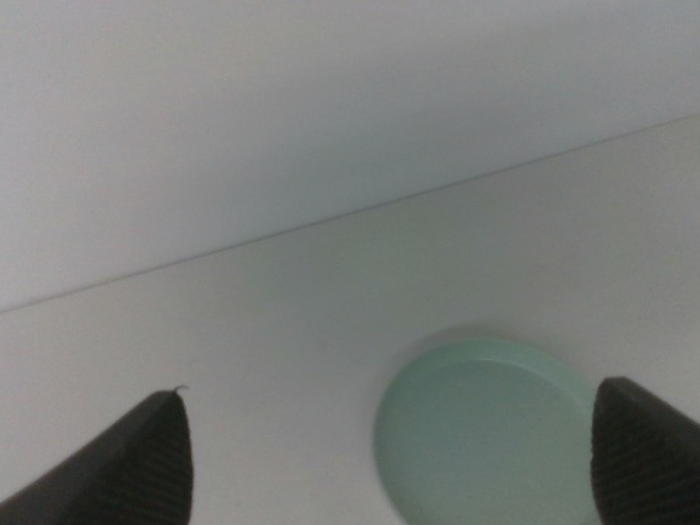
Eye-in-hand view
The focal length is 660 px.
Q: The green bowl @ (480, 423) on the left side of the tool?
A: no
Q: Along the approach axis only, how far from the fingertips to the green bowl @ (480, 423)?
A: 35.1 cm
